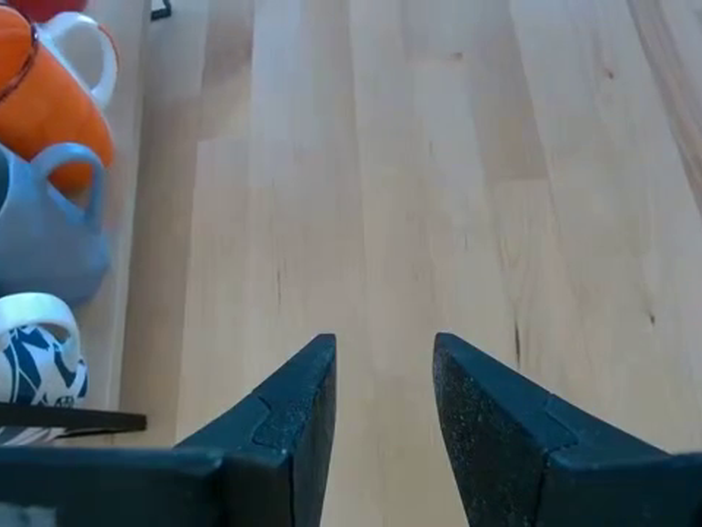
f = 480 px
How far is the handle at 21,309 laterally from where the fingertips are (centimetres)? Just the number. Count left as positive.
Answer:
+16.2
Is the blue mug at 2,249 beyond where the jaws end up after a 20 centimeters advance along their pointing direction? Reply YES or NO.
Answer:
NO
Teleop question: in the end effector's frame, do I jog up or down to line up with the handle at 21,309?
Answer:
down
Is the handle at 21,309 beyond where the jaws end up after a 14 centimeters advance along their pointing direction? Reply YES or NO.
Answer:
NO
